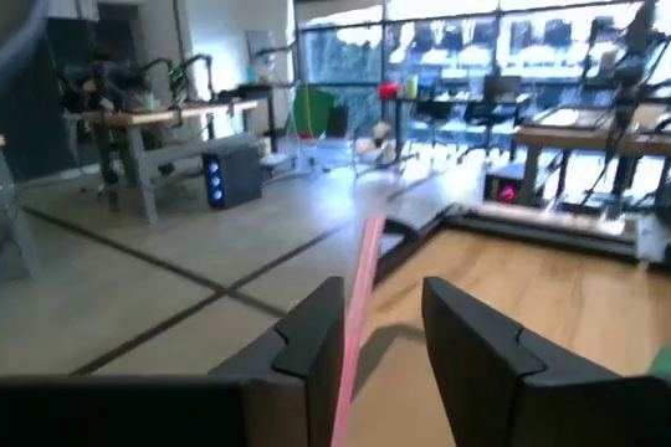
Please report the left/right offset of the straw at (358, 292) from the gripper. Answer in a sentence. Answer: The TCP must translate sideways to align with the straw at (358, 292), by 0.7 cm left.
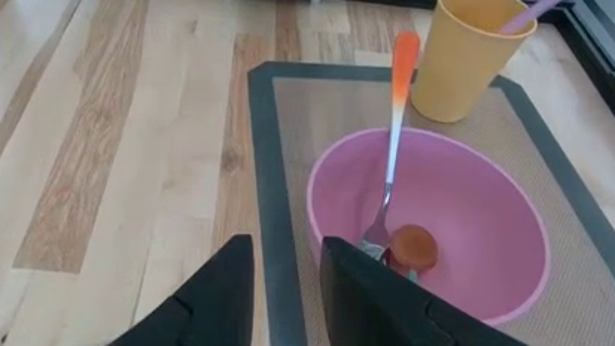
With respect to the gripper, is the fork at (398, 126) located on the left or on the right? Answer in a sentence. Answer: To center on the fork at (398, 126), the arm must translate right.
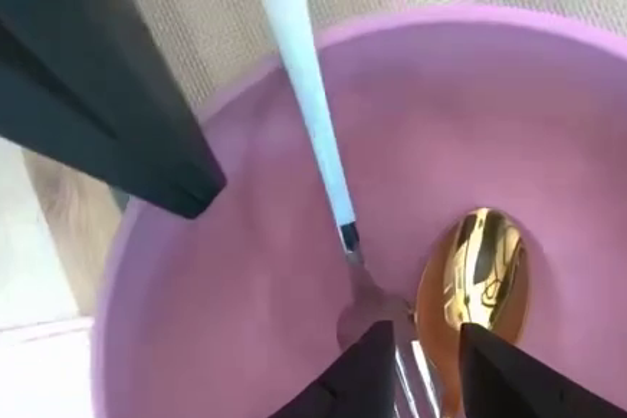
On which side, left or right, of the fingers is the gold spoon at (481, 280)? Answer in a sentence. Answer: Compared with the jaws, the gold spoon at (481, 280) is off to the right.
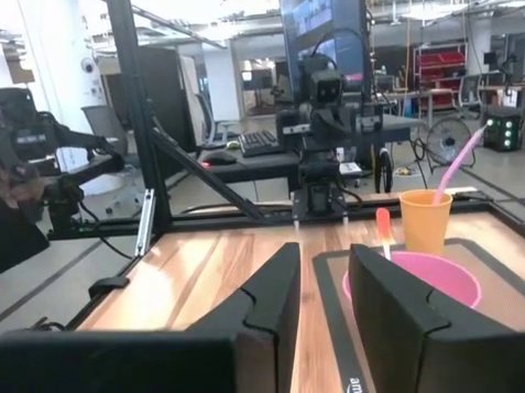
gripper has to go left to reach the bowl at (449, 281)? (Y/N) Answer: N
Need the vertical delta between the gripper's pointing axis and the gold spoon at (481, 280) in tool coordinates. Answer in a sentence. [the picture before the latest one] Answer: In the gripper frame, the vertical correction needed to align with the gold spoon at (481, 280) is 0.2 cm up.
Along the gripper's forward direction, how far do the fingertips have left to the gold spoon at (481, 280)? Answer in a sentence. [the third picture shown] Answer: Ignoring sideways offset, the gold spoon at (481, 280) is ahead of the fingertips along the tool axis by 3.2 cm.
